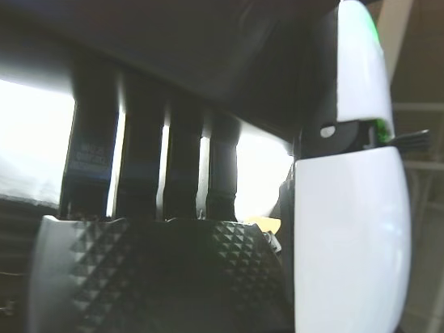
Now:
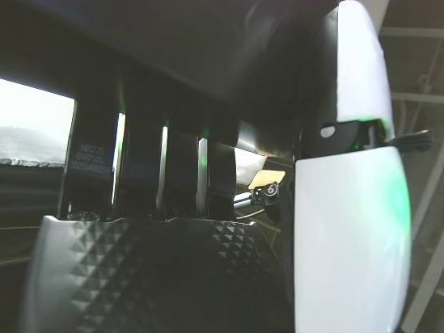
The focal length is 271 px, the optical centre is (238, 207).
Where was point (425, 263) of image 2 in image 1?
out of view
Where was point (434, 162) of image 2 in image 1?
out of view
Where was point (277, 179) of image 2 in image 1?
[272, 228]
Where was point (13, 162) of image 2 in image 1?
out of view
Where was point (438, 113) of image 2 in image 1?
out of view
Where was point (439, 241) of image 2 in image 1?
out of view
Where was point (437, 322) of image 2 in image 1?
out of view
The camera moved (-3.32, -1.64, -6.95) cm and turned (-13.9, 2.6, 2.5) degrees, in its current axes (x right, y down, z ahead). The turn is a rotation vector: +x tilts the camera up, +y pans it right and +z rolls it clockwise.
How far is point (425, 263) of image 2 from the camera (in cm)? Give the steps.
Match in image 1: out of view, so can't triangulate
Depth by eye: about 197.0 cm
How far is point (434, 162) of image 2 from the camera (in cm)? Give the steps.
Match in image 1: out of view, so can't triangulate
Depth by eye: about 179.4 cm
